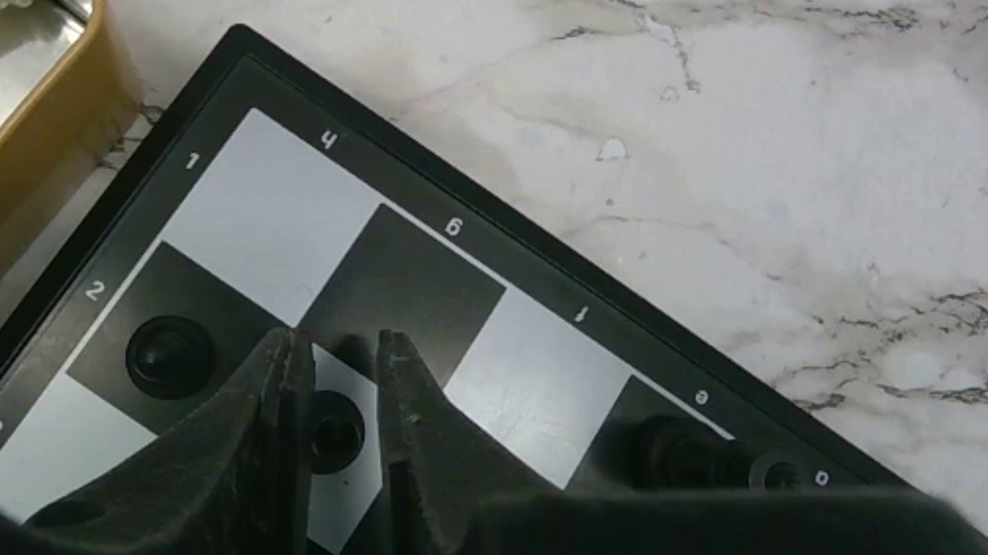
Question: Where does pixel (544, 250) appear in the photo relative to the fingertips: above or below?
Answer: above

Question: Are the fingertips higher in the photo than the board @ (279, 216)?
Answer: no

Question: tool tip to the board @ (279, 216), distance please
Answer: approximately 3.6 centimeters

